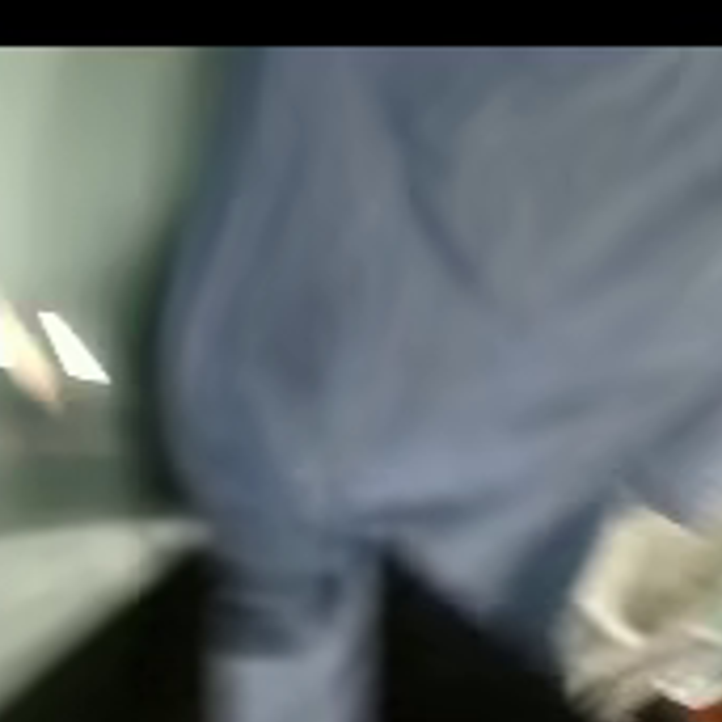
Pixel (149, 221) is how far from the camera? Give it in centimetres.
13.0 centimetres.
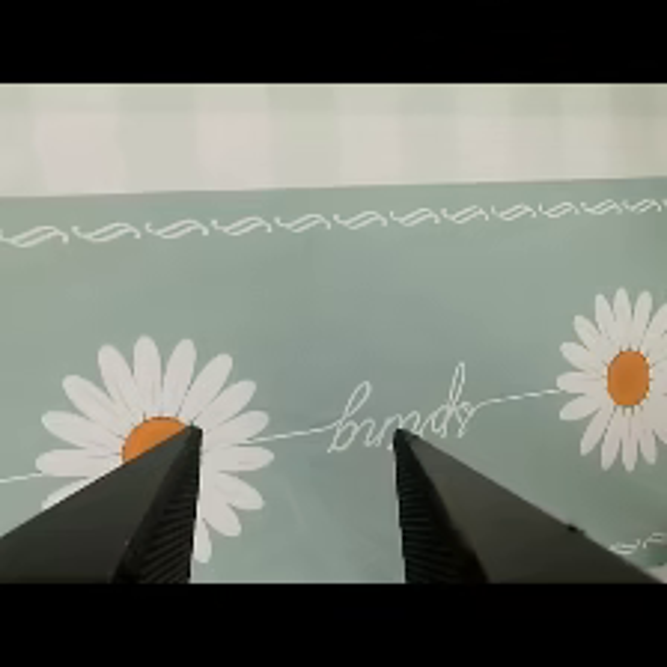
Pixel (93, 474) is how far from the camera? Give it in centimetres.
35.2 centimetres.
